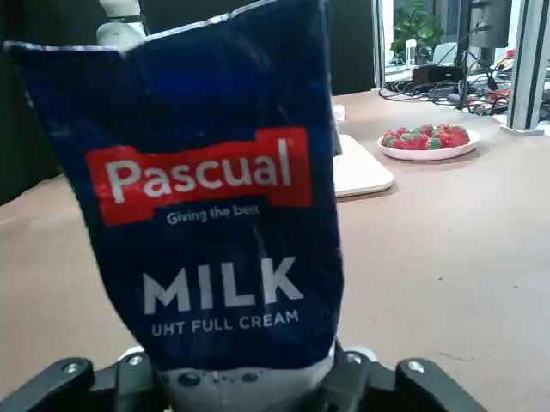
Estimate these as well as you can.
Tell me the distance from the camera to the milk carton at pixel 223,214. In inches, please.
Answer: 3.3in
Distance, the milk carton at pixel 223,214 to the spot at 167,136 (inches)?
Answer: 0.9in
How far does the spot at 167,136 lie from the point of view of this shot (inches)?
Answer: 3.0in
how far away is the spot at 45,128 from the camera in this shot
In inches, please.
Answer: 2.8in
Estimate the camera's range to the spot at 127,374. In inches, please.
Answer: 3.8in
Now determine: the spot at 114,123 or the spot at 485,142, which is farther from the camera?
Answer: the spot at 485,142
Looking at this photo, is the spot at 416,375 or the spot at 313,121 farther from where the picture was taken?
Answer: the spot at 416,375
